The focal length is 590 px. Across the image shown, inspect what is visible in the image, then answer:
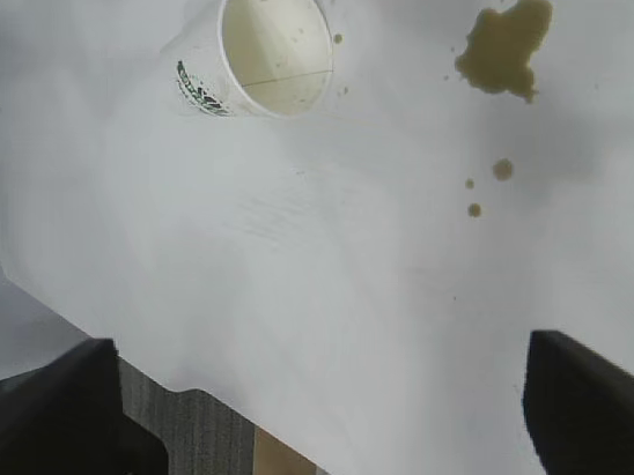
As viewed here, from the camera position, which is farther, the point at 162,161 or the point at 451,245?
the point at 162,161

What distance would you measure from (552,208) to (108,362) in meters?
0.248

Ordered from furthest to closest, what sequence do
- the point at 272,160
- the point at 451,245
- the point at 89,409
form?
the point at 272,160 > the point at 451,245 > the point at 89,409

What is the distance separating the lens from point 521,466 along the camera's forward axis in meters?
0.329

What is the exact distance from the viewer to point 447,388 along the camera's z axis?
352mm

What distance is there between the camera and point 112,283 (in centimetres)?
56.4

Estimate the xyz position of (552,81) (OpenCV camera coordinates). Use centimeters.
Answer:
(11.5, -7.7, 29.3)

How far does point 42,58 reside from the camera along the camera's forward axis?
1.989ft

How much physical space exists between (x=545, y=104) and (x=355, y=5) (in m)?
0.133

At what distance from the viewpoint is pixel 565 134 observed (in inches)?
11.51

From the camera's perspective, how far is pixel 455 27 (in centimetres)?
32.0

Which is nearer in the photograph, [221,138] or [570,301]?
[570,301]

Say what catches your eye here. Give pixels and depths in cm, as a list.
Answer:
- stain [503,49]: 30.5 cm

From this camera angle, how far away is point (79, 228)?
0.595 meters

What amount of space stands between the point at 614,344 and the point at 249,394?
266 mm

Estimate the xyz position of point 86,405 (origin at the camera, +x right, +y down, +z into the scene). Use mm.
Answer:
(-40, 29, 105)

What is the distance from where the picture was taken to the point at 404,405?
1.219 ft

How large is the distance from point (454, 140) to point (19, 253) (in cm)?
55.0
